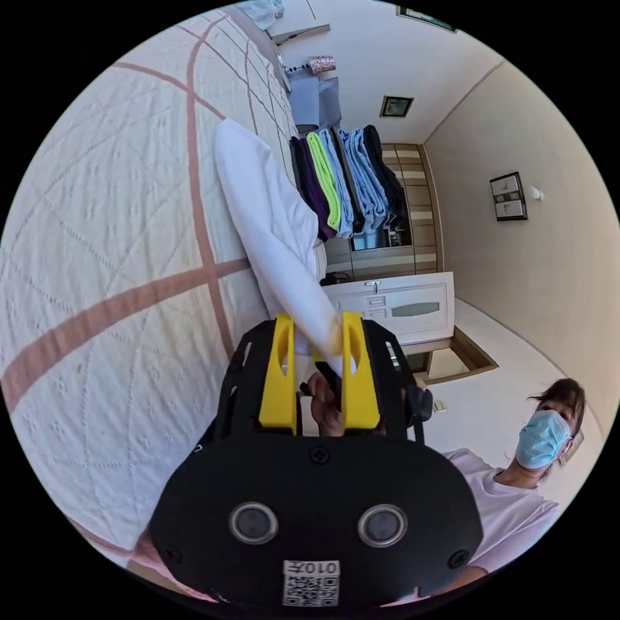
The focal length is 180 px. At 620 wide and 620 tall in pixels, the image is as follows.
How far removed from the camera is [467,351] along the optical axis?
149.1cm

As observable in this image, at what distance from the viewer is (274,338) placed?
97 mm

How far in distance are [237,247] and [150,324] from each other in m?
0.103

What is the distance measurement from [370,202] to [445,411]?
132.5 centimetres

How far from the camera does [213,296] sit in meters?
0.113

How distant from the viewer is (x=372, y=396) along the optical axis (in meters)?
0.069

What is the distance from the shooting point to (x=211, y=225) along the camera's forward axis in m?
0.109

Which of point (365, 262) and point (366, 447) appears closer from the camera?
point (366, 447)

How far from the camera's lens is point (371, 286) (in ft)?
6.002

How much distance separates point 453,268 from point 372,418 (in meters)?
3.327

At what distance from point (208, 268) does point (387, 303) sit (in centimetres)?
196.5

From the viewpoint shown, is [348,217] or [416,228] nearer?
[348,217]

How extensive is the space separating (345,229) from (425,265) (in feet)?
10.216

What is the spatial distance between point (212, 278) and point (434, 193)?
3.673 metres

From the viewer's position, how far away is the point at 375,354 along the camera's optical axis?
0.087 metres

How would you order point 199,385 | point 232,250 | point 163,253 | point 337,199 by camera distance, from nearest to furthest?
point 163,253
point 199,385
point 232,250
point 337,199

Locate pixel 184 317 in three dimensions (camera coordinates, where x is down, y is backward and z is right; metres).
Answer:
(0.001, -0.086, -0.072)

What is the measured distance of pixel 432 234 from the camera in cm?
262.5

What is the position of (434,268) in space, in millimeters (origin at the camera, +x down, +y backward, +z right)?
(-861, -2824, 2238)

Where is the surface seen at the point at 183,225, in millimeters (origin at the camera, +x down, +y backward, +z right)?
(-53, -83, -77)

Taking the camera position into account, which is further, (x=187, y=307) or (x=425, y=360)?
(x=425, y=360)

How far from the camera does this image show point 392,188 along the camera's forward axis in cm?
42.0

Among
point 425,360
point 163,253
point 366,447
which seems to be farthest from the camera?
point 425,360
